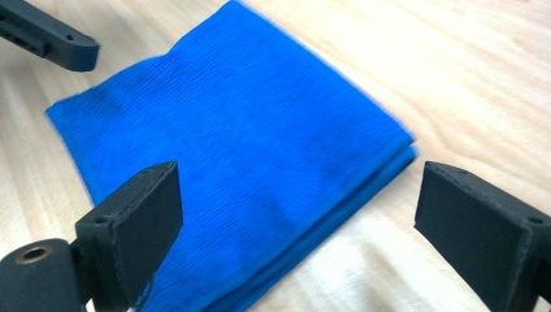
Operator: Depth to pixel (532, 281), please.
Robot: 6.0 cm from the camera.
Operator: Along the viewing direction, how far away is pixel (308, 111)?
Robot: Approximately 14.6 cm.
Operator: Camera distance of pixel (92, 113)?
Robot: 16.6 cm or so.
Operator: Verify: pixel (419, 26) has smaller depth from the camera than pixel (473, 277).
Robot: no
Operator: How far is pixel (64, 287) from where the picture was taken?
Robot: The depth is 4.9 cm.
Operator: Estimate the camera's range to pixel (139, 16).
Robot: Around 24.8 cm.
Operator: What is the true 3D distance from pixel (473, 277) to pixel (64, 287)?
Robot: The distance is about 9.0 cm.
